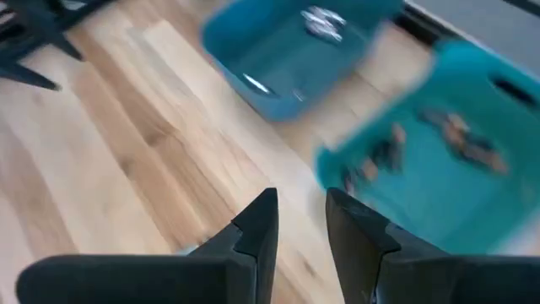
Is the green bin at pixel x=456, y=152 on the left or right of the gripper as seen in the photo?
Right

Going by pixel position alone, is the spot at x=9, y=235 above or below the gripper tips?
Below

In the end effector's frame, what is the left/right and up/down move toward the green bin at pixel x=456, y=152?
0.186 metres to the right, 0.045 metres down

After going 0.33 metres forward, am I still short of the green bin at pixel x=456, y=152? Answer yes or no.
No

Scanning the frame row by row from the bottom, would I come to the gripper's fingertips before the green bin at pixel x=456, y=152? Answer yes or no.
Yes

